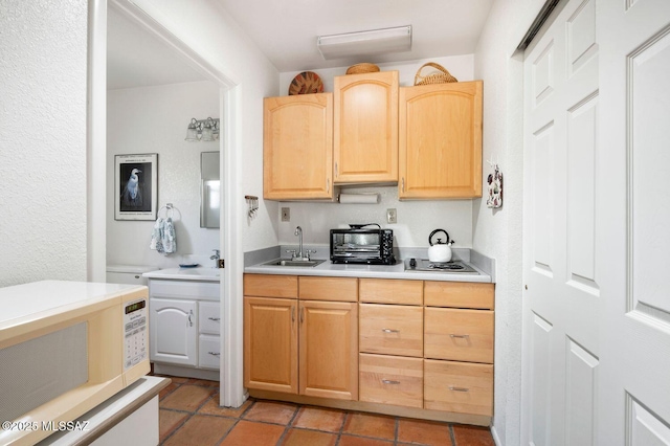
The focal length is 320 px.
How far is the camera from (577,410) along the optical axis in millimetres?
1080

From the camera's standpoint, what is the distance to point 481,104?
2164mm

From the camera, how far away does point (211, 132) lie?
2.83 metres

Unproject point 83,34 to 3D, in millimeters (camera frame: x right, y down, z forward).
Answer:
(-865, -649, 1094)

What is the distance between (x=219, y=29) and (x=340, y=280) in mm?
1733

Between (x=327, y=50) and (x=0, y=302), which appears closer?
(x=0, y=302)

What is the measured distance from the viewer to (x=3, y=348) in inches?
22.5

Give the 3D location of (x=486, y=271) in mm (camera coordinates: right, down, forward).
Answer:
(933, 300, 1963)

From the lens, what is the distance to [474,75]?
2469 mm

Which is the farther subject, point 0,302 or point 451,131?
point 451,131

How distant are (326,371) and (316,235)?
1.11 meters

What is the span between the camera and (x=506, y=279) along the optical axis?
1.64 m

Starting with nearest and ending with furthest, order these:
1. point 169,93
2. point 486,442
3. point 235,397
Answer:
point 486,442
point 235,397
point 169,93

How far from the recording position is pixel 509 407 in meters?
1.62

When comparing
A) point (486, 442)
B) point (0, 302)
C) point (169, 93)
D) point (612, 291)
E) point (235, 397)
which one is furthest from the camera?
point (169, 93)

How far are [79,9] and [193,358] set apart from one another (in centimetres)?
224

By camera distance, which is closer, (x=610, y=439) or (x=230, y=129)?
(x=610, y=439)

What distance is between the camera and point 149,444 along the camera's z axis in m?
0.84

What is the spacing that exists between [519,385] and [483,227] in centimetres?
94

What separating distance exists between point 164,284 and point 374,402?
1.77 metres

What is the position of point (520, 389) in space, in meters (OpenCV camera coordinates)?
(0.92, 0.83, 1.58)

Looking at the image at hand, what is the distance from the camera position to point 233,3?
1.93 metres

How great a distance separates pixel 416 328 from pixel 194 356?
1694 mm
